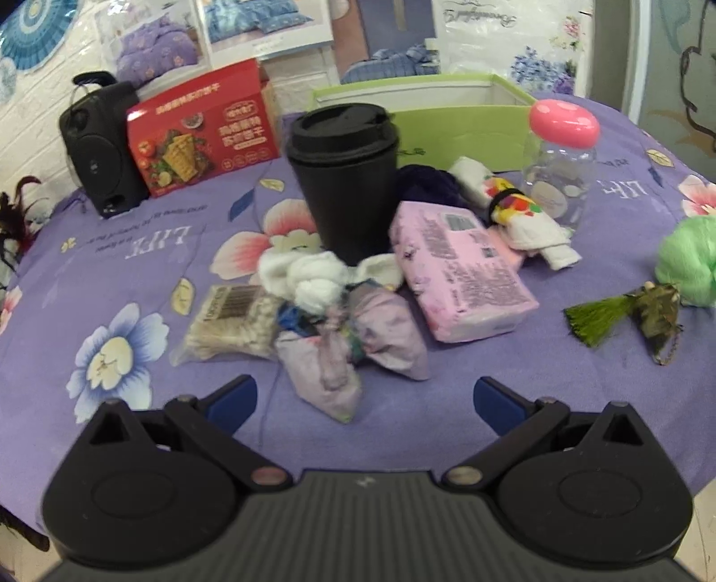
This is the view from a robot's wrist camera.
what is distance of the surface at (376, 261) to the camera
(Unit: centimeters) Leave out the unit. 24.1
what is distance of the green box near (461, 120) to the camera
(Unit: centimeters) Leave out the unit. 31.0
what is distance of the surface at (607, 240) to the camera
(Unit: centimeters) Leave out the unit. 27.3
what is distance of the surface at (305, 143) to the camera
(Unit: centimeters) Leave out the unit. 20.5
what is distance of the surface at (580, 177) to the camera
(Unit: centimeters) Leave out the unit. 23.3
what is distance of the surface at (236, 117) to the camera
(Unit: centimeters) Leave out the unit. 39.4
